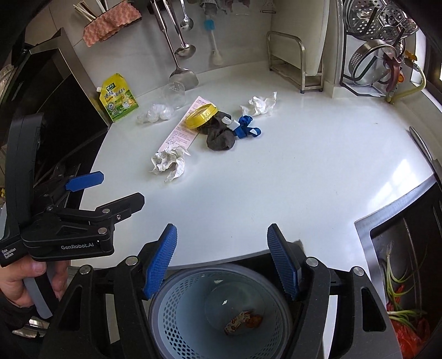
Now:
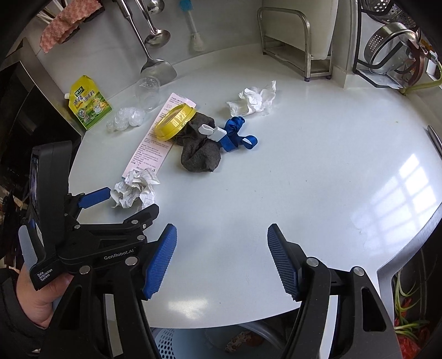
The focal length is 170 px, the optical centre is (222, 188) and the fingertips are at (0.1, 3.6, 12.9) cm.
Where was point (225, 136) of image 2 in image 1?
[239, 127]
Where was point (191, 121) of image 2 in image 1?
[215, 116]
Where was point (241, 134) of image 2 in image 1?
[250, 126]
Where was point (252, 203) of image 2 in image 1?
[256, 169]
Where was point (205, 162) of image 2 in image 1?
[224, 142]
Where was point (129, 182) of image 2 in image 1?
[169, 151]
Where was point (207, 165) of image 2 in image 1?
[226, 144]
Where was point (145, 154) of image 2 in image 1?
[177, 138]
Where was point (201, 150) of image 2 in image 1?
[222, 134]
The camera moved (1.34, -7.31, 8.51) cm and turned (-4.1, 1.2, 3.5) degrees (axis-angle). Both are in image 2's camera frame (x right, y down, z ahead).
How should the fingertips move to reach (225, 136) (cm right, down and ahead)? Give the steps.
In image 1: (239, 127)
Lens distortion: too large to triangulate
Depth by eye ≈ 21.9 cm
Right of the camera = (x - centre x) · depth / focal length = (225 - 222) · 21.9 / 170 = 0.4 cm
Down from the camera = (y - centre y) · depth / focal length = (136 - 188) · 21.9 / 170 = -6.7 cm
Offset = (right, down, depth) - fingertips = (0.4, -6.7, 21.9) - (0.1, 3.6, 12.9) = (0.3, -10.3, 9.0) cm
Between the fingers? no
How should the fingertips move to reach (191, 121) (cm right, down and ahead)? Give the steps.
In image 1: (215, 116)
Lens distortion: too large to triangulate
Depth by eye ≈ 22.2 cm
Right of the camera ≈ -4.3 cm
Down from the camera ≈ -9.3 cm
Offset = (right, down, depth) - fingertips = (-4.3, -9.3, 22.2) - (0.1, 3.6, 12.9) = (-4.4, -12.9, 9.3) cm
Between the fingers? no
